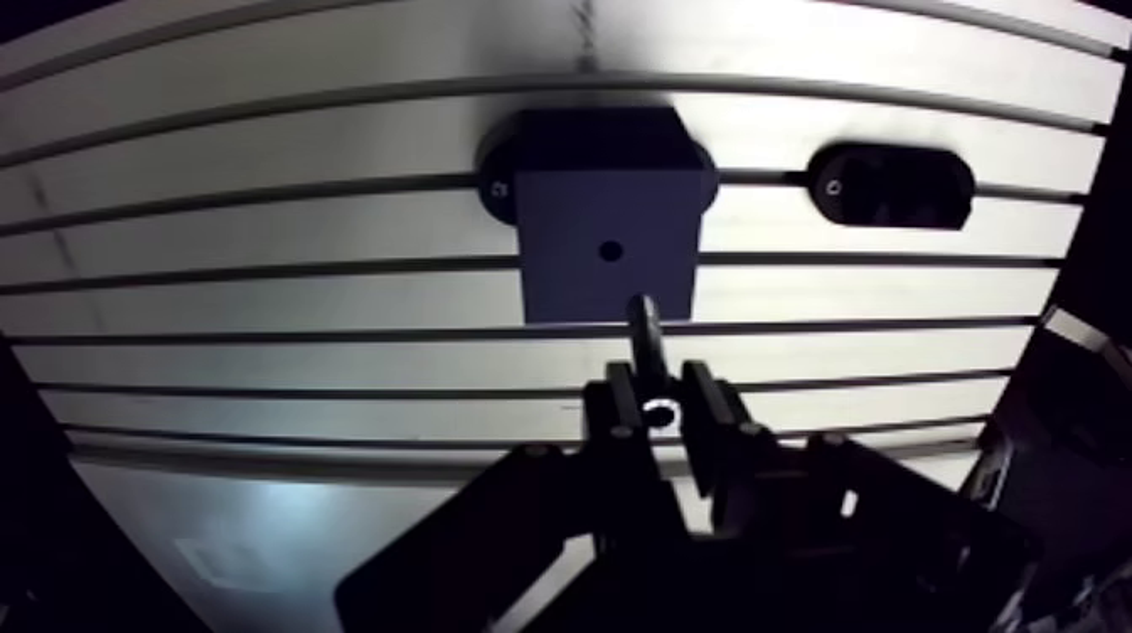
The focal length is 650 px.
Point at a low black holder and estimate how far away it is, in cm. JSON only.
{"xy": [595, 174], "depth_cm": 24.2}
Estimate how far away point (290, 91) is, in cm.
28.7
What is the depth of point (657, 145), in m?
0.26
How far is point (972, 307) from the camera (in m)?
0.36
